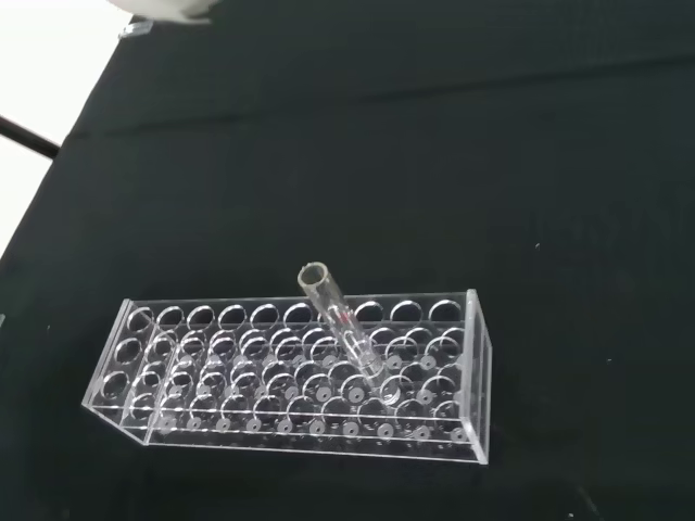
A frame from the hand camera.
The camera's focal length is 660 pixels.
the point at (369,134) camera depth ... 0.606 metres.
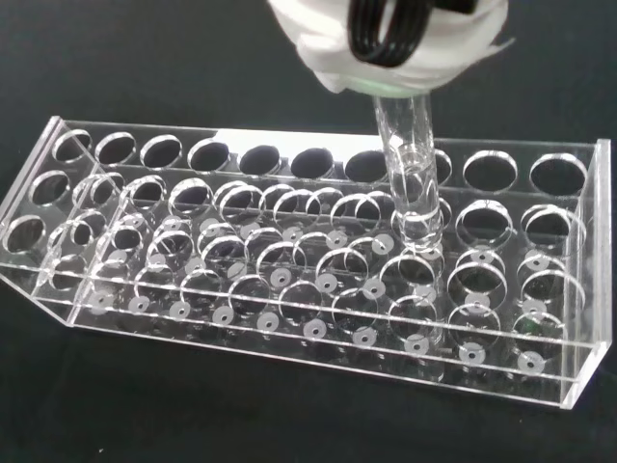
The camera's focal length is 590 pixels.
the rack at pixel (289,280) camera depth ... 0.287 metres.
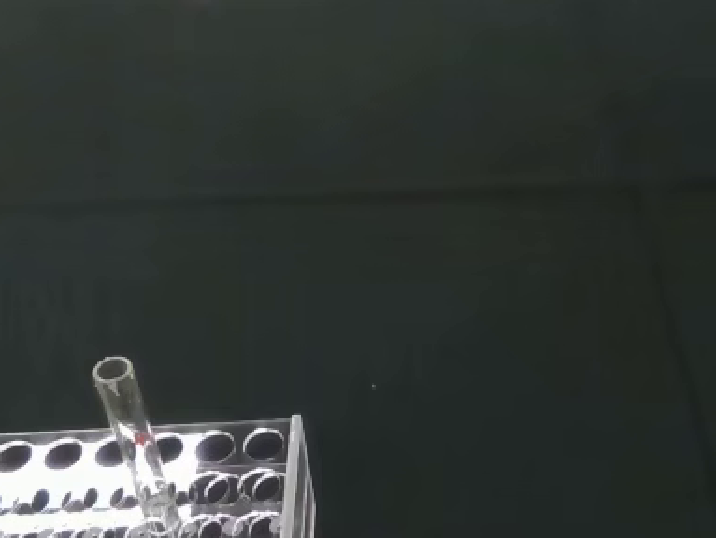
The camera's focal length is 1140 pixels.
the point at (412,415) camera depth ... 0.655 metres.
